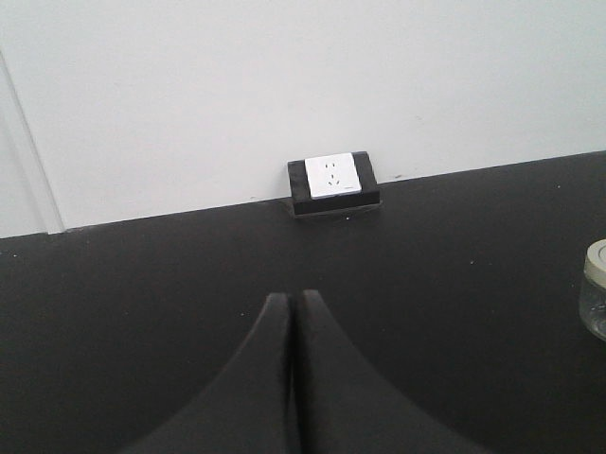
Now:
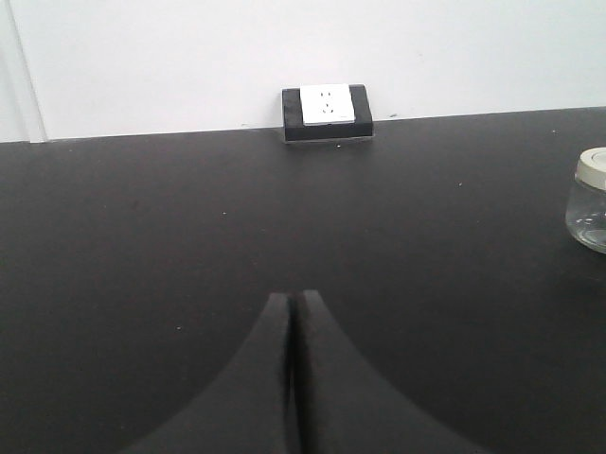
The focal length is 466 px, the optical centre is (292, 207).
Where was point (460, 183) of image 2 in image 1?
[471, 261]
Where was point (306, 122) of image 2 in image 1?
[313, 195]
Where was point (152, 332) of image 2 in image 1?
out of view
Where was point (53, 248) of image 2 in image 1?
[79, 369]
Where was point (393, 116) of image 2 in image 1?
[398, 177]
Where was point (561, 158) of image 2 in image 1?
[568, 222]
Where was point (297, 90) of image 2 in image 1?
[302, 162]
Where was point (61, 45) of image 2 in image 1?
[72, 141]
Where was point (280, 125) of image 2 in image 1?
[288, 196]
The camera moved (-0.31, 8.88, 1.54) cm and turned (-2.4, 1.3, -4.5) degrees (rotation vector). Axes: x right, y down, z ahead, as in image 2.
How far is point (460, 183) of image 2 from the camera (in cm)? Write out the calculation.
In image 1: (471, 261)
Lens distortion: small
Corrected for the turn = (471, 261) rotated by (2.4, -1.3, 4.5) degrees = (454, 254)
Shift in y = 254 - 183 = 71 px
Pixels from centre = 254 - 207 = 47 px
Depth = (focal length * move down - pixels from centre * move ahead) / shift = (466 * 8.88 - 47 * 1.54) / 71 = (4138.08 - 72.38) / 71 = 4065.7 / 71 = 57.3 cm
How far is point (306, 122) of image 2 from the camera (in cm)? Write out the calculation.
In image 1: (313, 195)
Lens distortion: small
Corrected for the turn = (313, 195) rotated by (2.4, -1.3, 4.5) degrees = (304, 177)
Shift in y = 177 - 122 = 55 px
Pixels from centre = 177 - 207 = -30 px
Depth = (focal length * move down - pixels from centre * move ahead) / shift = (466 * 8.88 - (-30) * 1.54) / 55 = (4138.08 - (-46.2)) / 55 = 4184.28 / 55 = 76.1 cm
